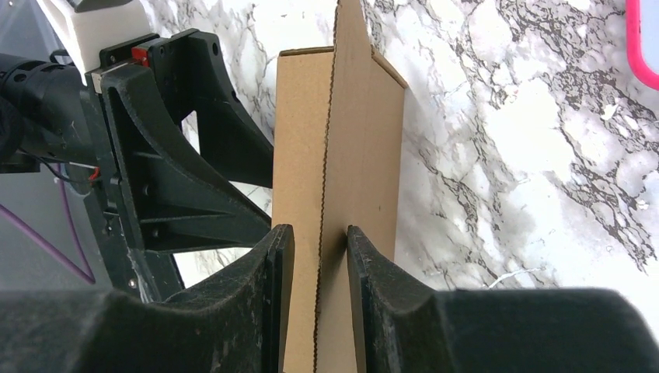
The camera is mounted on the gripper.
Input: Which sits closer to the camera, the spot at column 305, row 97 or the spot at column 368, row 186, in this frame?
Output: spot at column 305, row 97
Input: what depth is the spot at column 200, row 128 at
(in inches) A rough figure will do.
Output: 9
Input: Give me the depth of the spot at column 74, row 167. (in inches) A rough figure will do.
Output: 18
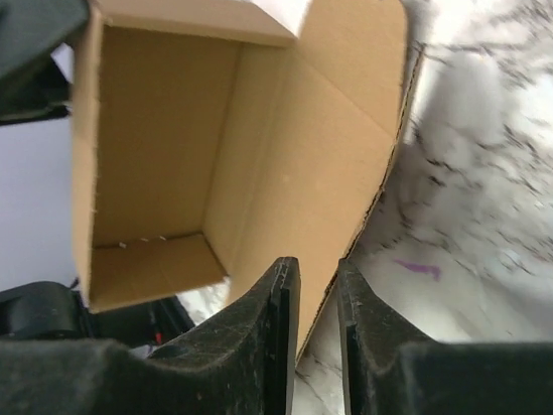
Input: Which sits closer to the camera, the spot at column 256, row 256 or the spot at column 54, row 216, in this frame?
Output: spot at column 256, row 256
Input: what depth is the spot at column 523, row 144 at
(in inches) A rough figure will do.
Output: 5
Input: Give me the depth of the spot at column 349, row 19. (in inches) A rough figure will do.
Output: 7
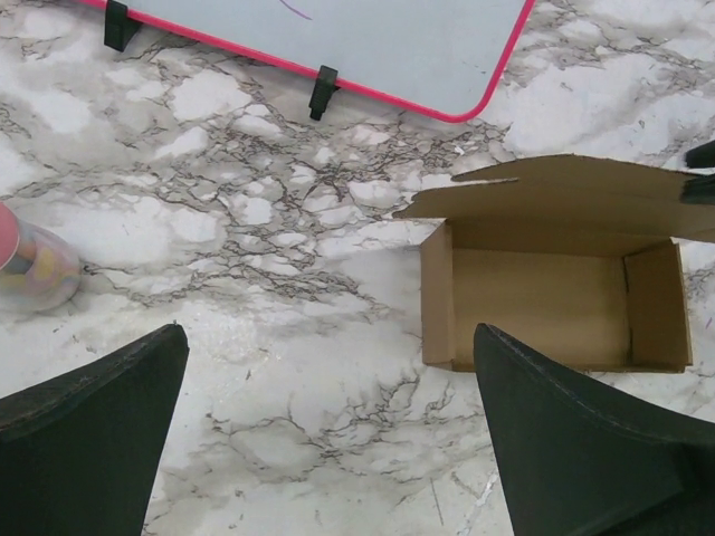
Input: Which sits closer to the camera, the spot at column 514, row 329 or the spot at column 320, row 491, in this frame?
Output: spot at column 320, row 491
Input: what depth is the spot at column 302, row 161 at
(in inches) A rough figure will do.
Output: 14
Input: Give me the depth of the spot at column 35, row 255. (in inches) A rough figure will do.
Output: 10
